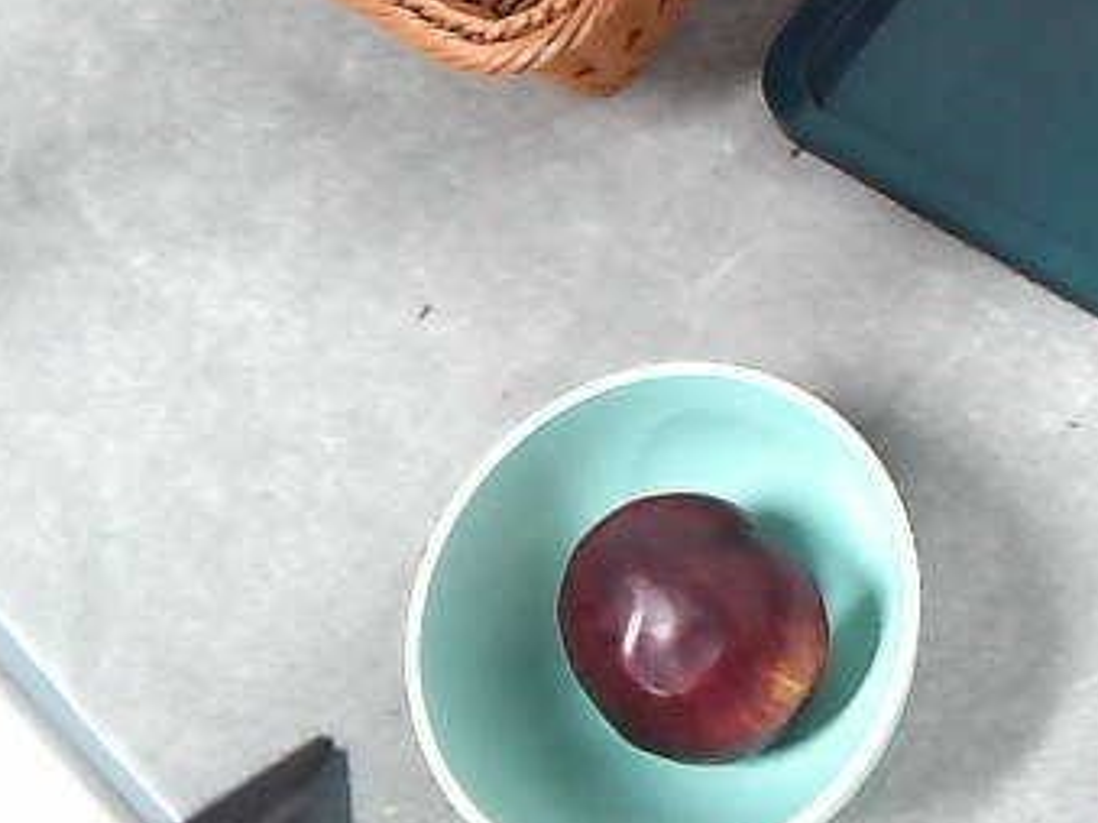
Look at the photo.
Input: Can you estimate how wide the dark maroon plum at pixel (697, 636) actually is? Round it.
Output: 6 cm
